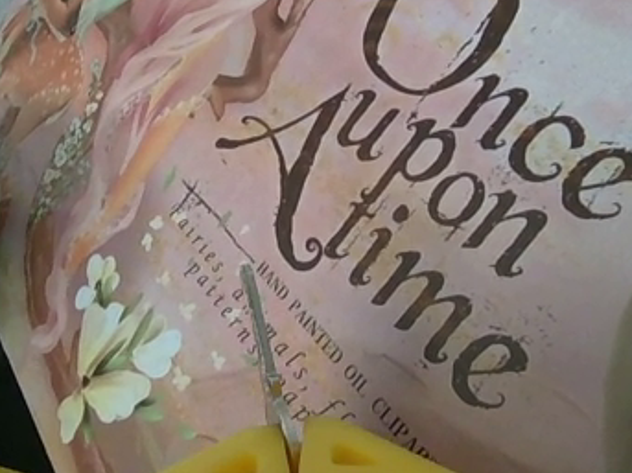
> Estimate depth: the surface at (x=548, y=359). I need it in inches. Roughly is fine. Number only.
4
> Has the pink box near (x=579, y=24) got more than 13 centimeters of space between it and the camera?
no
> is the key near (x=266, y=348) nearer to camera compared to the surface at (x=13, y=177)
yes
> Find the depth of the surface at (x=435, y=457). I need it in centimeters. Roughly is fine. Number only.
10
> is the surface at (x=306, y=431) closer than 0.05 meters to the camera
no
